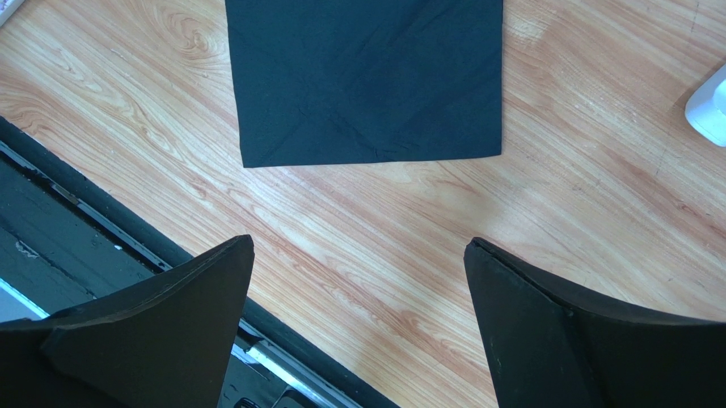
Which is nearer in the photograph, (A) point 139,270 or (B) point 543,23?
(B) point 543,23

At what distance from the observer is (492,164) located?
0.259m

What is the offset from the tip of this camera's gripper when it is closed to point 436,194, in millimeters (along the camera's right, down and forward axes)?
(59, -24, 122)

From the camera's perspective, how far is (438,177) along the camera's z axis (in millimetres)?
269

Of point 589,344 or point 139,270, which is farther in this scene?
point 139,270

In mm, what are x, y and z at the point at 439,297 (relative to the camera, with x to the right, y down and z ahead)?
(64, 75, 287)

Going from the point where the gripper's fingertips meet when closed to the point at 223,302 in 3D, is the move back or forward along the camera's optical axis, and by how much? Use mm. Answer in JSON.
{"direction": "back", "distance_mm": 31}

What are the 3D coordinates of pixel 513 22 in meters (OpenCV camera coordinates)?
(0.102, -0.118, 0.238)

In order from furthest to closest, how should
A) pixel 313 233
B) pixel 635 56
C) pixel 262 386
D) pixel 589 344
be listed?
pixel 262 386 > pixel 313 233 > pixel 635 56 > pixel 589 344

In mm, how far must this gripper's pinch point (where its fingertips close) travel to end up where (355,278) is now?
156

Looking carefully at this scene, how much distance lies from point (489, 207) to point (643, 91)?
119mm

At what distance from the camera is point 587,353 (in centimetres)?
6.9

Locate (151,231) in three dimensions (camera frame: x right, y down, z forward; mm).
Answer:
(-192, 27, 337)

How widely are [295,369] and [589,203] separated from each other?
0.912ft

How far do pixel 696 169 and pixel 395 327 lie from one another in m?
0.234

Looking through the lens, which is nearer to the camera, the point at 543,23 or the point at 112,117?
the point at 543,23

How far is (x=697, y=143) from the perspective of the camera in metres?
0.230

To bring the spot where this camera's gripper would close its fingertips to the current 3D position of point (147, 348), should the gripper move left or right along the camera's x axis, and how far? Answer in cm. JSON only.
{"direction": "left", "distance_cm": 4.5}

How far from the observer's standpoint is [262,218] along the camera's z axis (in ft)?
1.006

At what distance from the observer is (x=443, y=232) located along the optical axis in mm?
276

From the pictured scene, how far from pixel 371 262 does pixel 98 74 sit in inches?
11.21

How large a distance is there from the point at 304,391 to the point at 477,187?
237 mm

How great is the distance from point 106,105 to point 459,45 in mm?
299

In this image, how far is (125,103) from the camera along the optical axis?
31.3 centimetres

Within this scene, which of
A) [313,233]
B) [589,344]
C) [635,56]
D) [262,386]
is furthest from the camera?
[262,386]

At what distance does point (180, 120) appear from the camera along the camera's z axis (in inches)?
12.01

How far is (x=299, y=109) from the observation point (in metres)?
0.280
